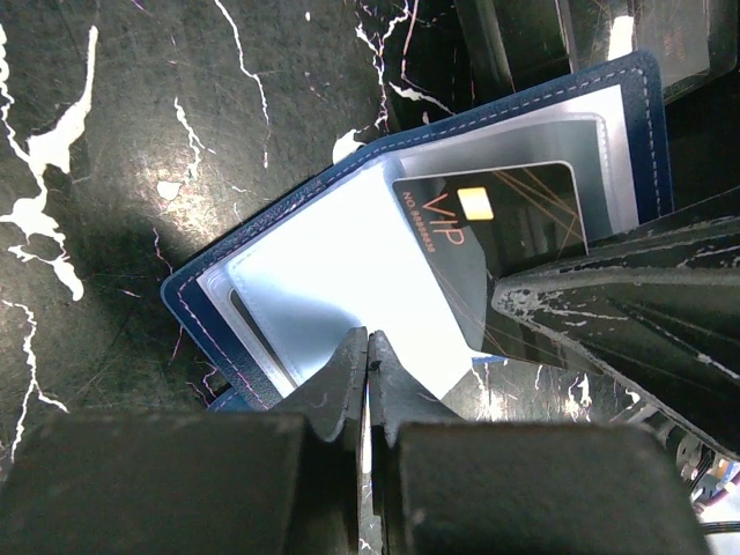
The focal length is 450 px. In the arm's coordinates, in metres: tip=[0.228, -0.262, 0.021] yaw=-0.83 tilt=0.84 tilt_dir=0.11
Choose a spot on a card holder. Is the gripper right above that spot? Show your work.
Card holder: at (330, 260)
Going straight down, the gripper lands at: (345, 328)
Gap right in the image: about -0.010 m
Gap up in the image: about 0.026 m
Image right, in the arm's axes = (cos(yaw), sin(yaw)) = (cos(-0.83), sin(-0.83)) = (0.675, -0.738)
Image up, in the arm's axes = (-sin(yaw), cos(yaw)) = (0.738, 0.675)
Move = gap right * image right + gap up * image up = -0.010 * (0.675, -0.738) + 0.026 * (0.738, 0.675) = (0.012, 0.025) m
Goal = tip + move = (0.228, -0.262) + (0.012, 0.025) = (0.240, -0.237) m
Length of the move = sqrt(0.012^2 + 0.025^2) = 0.028 m
Lined up (within 0.02 m)? 0.028 >= 0.02, so no
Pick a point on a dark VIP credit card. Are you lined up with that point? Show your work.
Dark VIP credit card: at (487, 226)
Going straight down, the gripper lands at: (345, 328)
Gap right in the image: about 0.031 m
Gap up in the image: about 0.038 m
Image right, in the arm's axes = (cos(yaw), sin(yaw)) = (cos(-0.83), sin(-0.83)) = (0.675, -0.738)
Image up, in the arm's axes = (-sin(yaw), cos(yaw)) = (0.738, 0.675)
Move = gap right * image right + gap up * image up = 0.031 * (0.675, -0.738) + 0.038 * (0.738, 0.675) = (0.049, 0.003) m
Goal = tip + move = (0.228, -0.262) + (0.049, 0.003) = (0.277, -0.259) m
Length of the move = sqrt(0.049^2 + 0.003^2) = 0.049 m
Lined up (within 0.02 m)? 0.049 >= 0.02, so no
